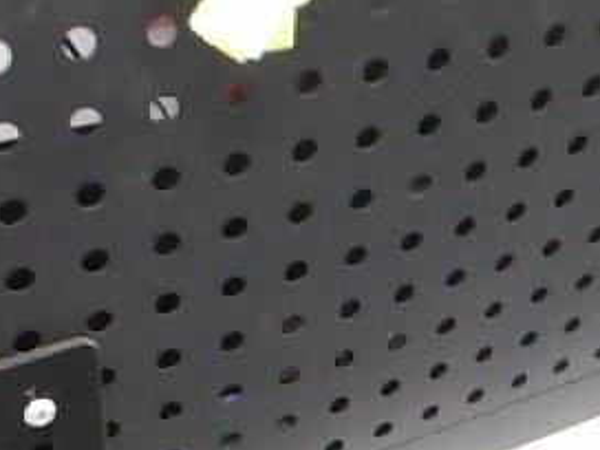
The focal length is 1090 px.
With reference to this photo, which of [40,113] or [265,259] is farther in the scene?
[265,259]

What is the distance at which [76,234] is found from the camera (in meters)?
0.217

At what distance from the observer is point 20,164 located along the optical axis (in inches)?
8.04

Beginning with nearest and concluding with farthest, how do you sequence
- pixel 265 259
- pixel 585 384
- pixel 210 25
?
pixel 210 25, pixel 265 259, pixel 585 384

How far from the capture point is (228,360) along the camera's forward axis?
0.835ft

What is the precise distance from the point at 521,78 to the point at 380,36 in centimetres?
4.3

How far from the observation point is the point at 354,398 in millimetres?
283

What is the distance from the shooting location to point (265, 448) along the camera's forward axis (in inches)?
10.90

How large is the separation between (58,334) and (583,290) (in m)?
0.153

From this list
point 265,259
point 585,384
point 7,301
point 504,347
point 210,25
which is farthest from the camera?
point 585,384

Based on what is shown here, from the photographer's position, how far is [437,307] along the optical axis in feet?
0.919

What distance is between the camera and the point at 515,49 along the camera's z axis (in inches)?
9.83

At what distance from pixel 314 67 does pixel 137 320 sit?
66 millimetres

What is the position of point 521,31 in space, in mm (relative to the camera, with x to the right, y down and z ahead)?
(50, -43, 248)

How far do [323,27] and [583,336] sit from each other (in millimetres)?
144

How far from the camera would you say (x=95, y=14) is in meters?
0.198

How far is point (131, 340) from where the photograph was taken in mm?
237

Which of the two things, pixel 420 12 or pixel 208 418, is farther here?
pixel 208 418

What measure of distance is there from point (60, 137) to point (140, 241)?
3.1 cm

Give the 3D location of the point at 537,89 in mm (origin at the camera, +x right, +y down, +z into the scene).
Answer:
(56, -32, 259)

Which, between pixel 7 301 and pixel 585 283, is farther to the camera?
pixel 585 283

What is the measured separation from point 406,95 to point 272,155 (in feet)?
0.110

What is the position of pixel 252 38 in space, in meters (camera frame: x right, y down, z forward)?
(-0.009, -0.033, 0.196)
